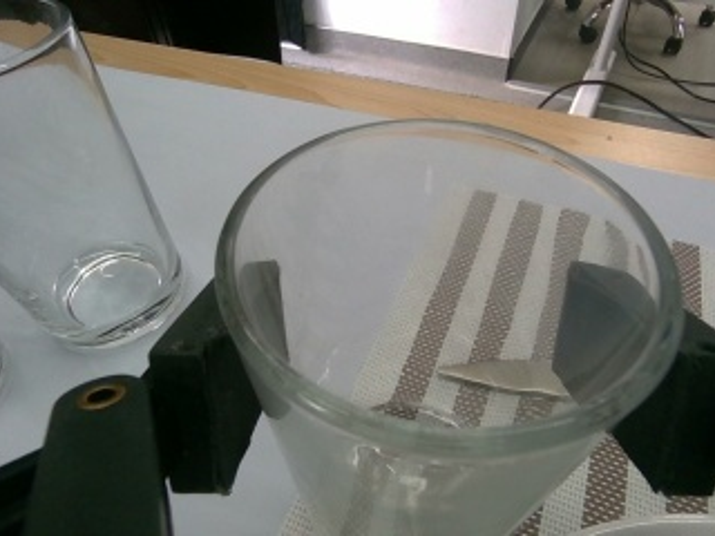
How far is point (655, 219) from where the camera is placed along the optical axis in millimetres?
220

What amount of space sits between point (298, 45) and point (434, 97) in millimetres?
1664

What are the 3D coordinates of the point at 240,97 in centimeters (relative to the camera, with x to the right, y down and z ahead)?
(-7.6, -11.2, 32.0)

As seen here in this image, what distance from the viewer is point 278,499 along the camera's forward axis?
0.496ft

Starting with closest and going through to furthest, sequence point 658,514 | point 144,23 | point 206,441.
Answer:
point 206,441, point 658,514, point 144,23

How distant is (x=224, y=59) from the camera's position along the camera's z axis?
15.80 inches

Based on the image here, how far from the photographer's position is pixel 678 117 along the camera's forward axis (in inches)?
55.37

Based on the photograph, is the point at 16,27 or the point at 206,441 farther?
the point at 16,27

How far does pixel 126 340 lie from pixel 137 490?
15.6 cm

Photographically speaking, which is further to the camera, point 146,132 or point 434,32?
point 434,32

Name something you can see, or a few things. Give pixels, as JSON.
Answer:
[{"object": "clear drinking glass", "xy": [443, 336]}]

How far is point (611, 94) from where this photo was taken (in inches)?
59.65

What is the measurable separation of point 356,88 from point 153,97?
14.0 centimetres

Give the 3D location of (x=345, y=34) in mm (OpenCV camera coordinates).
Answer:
(-42, -837, 1735)

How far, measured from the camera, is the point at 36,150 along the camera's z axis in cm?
13.2

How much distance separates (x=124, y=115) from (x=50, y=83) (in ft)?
0.672

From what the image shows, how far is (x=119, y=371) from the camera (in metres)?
0.185

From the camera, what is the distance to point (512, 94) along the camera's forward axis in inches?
60.57
